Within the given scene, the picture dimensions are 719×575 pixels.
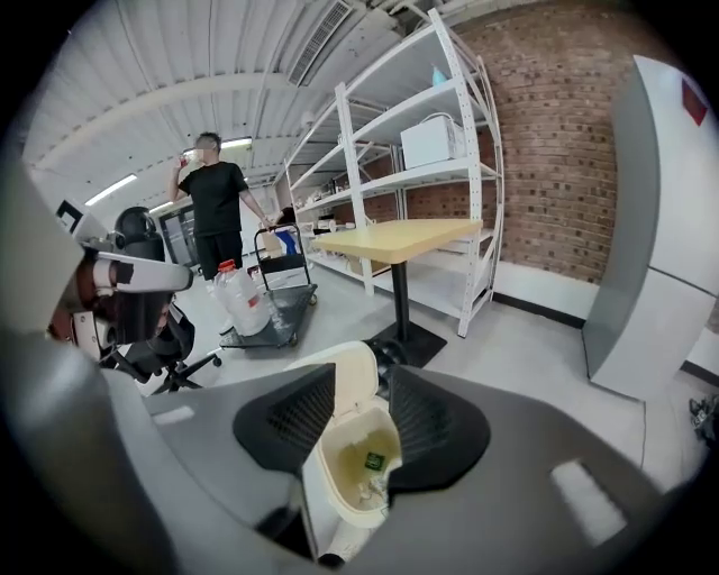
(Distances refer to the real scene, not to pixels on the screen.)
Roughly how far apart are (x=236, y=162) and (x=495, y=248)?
215.84 inches

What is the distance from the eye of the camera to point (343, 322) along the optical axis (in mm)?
1335

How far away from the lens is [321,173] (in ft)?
6.430

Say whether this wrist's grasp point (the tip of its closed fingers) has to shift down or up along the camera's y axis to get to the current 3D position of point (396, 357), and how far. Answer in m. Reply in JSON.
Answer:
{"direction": "down", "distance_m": 0.293}

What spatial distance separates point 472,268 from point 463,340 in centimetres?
47.2

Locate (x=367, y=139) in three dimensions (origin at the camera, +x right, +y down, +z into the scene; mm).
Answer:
(16, -1157, 1122)

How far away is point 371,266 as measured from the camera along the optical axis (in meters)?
1.659

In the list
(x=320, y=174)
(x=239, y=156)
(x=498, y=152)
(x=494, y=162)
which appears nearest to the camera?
(x=498, y=152)

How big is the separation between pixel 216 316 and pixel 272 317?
4.358ft

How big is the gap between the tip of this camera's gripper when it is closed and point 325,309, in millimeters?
1514

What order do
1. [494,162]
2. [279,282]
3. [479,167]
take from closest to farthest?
[479,167], [494,162], [279,282]

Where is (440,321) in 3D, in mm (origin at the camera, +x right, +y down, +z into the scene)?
(551, 282, 1169)

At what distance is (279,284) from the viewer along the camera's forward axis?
235.4 centimetres

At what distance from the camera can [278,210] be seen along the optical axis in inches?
225.21

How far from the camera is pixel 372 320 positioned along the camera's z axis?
51.27 inches

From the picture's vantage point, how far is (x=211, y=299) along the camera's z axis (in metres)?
2.306

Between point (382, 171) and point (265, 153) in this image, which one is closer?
point (382, 171)

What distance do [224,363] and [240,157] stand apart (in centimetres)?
460.8

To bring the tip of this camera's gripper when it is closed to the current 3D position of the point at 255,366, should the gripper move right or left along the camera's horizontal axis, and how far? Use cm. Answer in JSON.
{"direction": "left", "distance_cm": 75.5}

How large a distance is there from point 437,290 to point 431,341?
0.423m

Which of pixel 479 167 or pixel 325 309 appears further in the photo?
pixel 325 309

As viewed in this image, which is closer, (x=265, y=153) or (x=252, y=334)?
(x=252, y=334)

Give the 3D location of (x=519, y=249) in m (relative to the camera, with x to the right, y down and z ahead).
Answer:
(1.159, -0.254, 1.006)

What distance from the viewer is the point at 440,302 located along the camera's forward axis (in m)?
1.075

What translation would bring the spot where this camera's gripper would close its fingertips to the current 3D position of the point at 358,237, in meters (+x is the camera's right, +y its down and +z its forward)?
(-0.020, -0.232, 0.538)

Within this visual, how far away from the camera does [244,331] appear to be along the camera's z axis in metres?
1.017

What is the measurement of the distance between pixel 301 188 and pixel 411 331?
2.785 m
